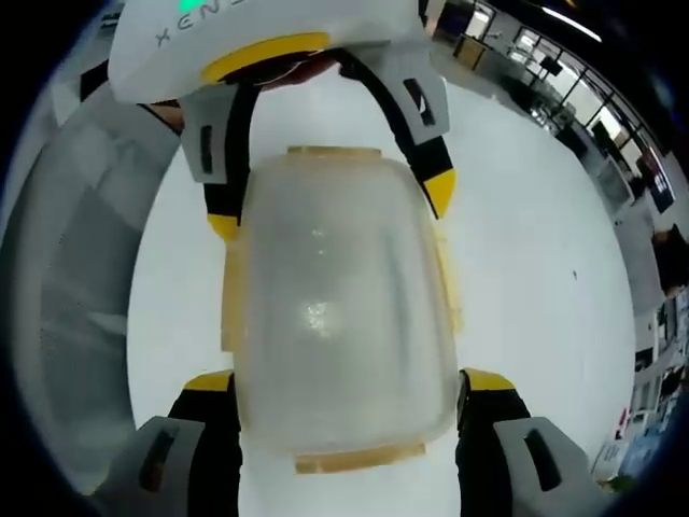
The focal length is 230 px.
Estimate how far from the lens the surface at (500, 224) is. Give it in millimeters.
230 mm
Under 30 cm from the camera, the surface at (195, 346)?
yes
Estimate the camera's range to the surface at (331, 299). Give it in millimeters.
148 mm
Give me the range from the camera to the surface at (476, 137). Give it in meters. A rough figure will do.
0.30 m
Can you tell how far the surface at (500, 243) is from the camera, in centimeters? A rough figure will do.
22 cm
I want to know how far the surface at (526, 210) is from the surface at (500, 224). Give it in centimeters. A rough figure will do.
9 cm
